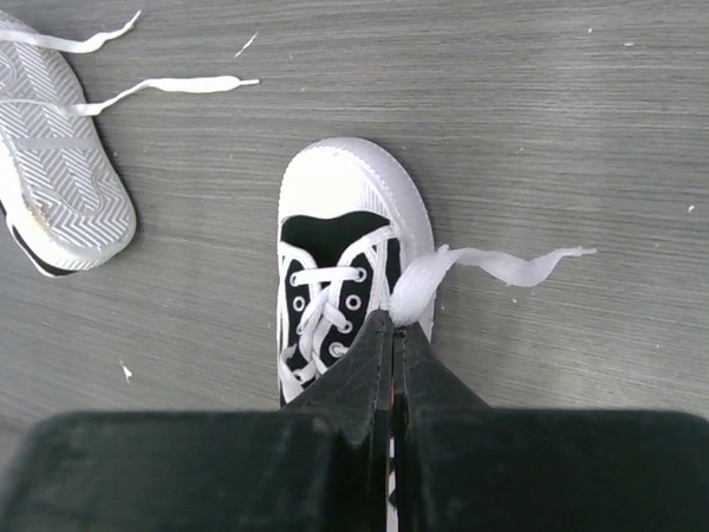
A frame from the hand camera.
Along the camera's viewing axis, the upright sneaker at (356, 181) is 29.3 centimeters out.
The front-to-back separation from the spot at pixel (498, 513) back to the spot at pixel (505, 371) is 26.6 centimeters.
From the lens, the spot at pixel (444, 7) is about 29.9 centimeters away.
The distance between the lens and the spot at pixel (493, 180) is 29.2 centimeters.
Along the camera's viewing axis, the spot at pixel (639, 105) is 25.0 centimeters out.
